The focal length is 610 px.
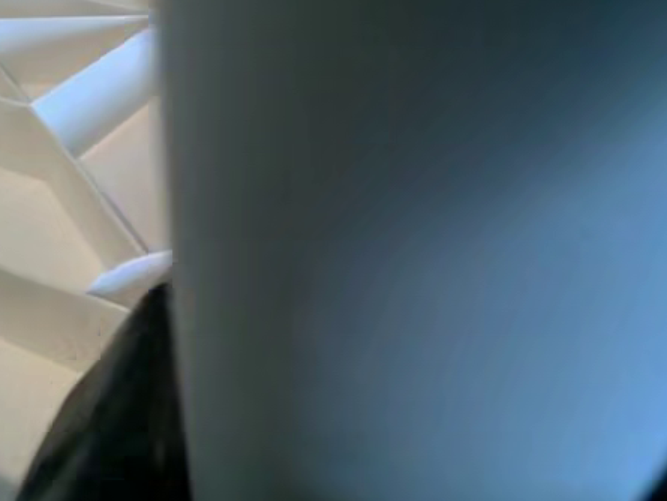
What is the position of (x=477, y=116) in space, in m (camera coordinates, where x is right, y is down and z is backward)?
(0.011, -0.010, -0.046)

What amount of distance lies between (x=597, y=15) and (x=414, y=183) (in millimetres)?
17

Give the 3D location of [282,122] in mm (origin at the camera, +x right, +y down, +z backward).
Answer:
(-4, -10, -47)

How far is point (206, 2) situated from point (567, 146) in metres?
0.029

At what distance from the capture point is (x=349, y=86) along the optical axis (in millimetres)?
45

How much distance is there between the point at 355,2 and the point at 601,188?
2.4 cm

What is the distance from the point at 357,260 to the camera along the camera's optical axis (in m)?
0.052

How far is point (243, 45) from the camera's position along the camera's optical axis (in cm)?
4.5

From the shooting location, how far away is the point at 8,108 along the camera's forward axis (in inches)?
8.49

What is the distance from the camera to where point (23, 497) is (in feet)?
0.188

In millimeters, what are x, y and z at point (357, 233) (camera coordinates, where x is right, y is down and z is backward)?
(2, -1, -50)

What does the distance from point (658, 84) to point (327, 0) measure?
0.082 ft

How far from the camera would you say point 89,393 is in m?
0.063

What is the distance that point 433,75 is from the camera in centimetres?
4.4

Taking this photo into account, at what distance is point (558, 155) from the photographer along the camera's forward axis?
0.155 ft

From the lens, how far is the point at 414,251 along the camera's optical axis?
0.168ft

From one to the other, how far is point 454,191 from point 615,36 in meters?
0.016
